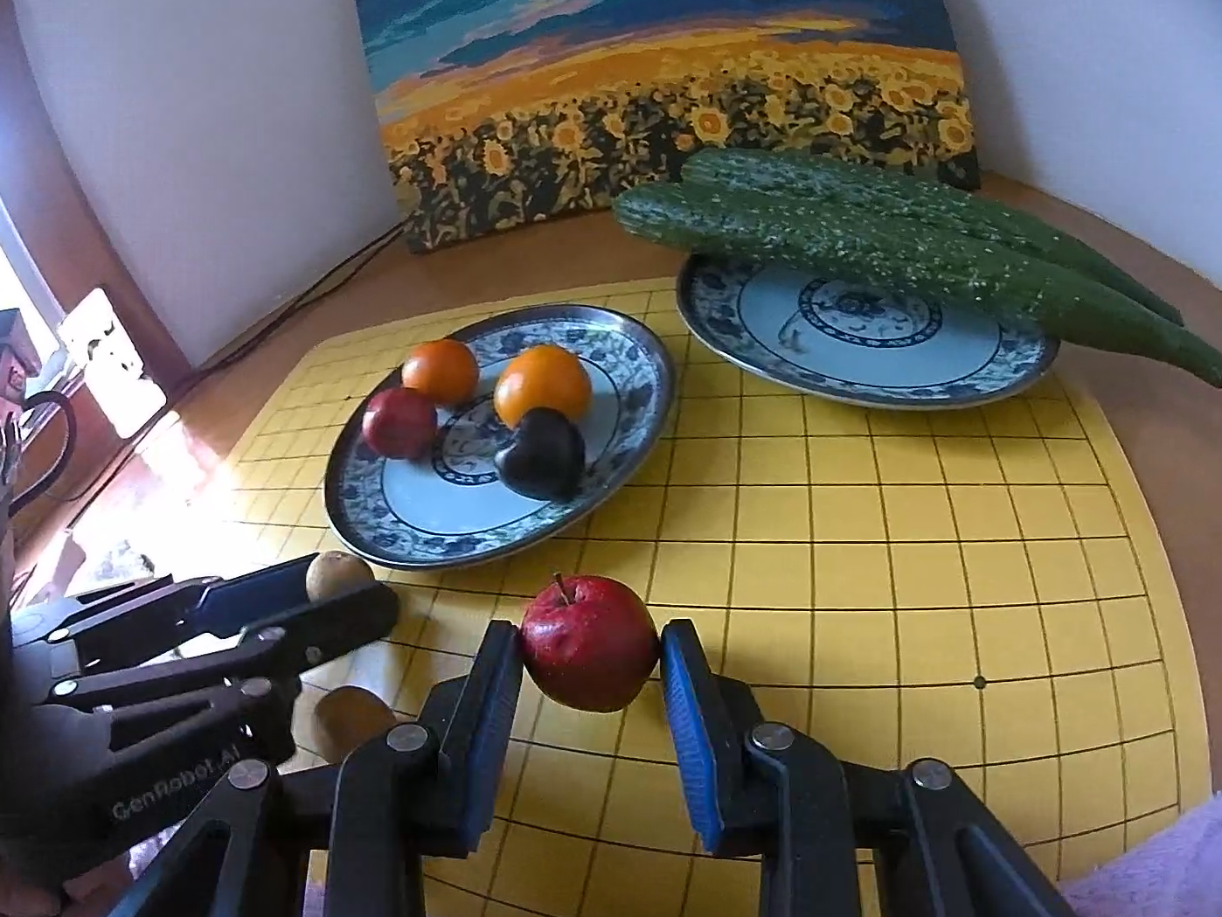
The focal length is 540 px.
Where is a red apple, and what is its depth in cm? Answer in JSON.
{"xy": [591, 642], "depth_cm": 10.7}
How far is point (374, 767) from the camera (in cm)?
6.7
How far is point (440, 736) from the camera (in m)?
0.079
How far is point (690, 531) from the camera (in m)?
0.163
